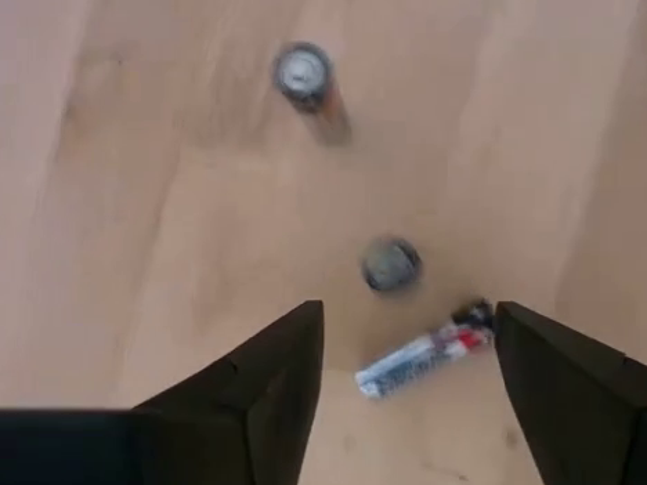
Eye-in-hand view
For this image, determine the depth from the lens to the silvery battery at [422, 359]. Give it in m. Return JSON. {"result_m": 0.142}
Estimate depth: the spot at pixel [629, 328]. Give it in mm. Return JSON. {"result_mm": 141}
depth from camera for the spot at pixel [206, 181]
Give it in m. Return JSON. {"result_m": 0.169}
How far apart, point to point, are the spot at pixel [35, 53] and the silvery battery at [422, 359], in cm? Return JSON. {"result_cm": 18.3}
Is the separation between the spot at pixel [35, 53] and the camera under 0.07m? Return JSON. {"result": false}
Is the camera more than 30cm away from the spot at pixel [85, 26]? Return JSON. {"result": false}
